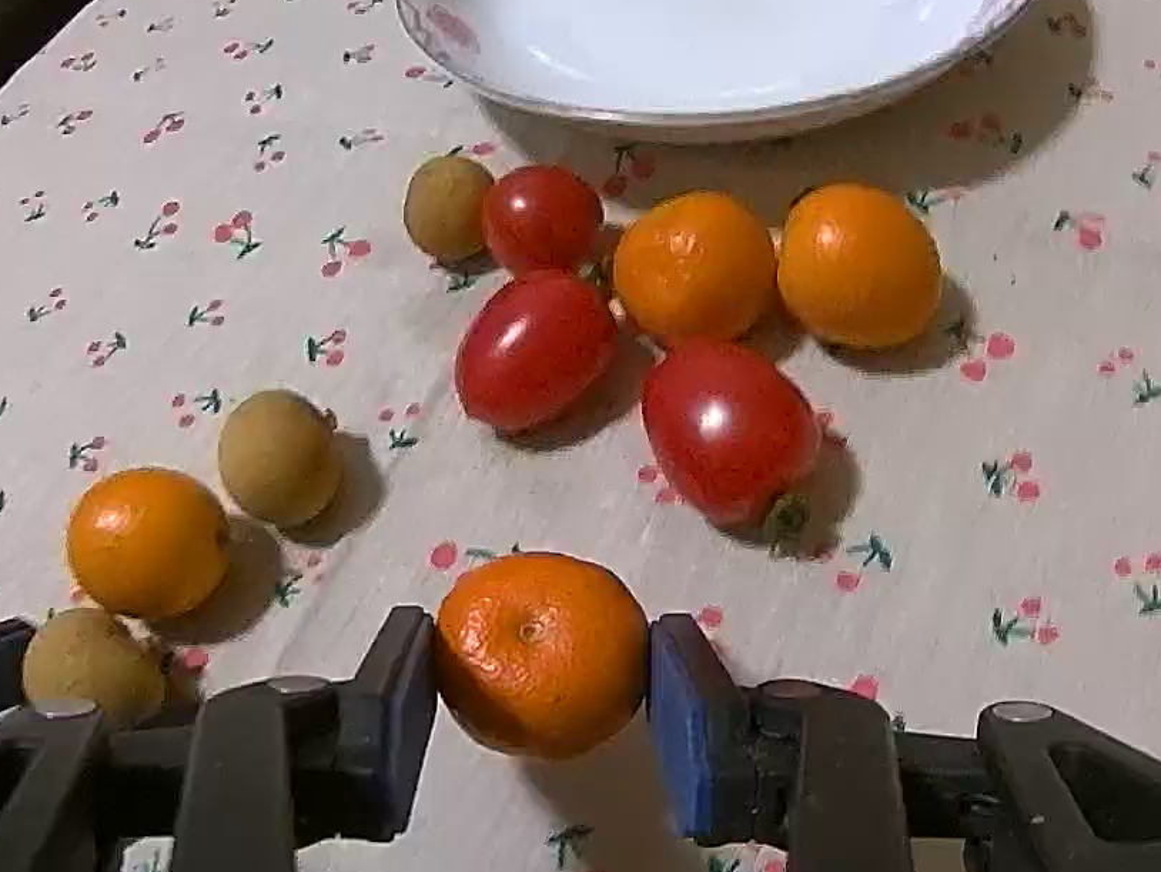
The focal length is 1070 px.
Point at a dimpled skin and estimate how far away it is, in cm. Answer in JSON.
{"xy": [542, 655], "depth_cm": 13.6}
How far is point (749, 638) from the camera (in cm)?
19.4
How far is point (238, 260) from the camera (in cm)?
29.0
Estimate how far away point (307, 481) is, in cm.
22.0
